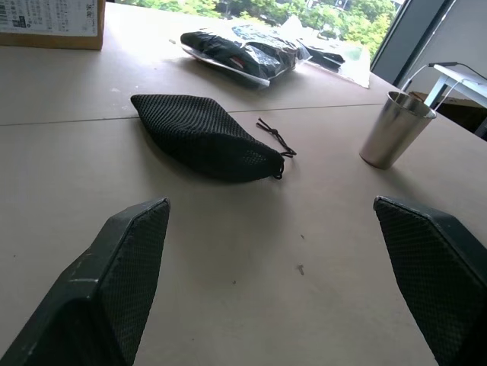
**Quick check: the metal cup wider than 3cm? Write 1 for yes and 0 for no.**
1

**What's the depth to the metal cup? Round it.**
32cm.

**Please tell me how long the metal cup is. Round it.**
9cm.

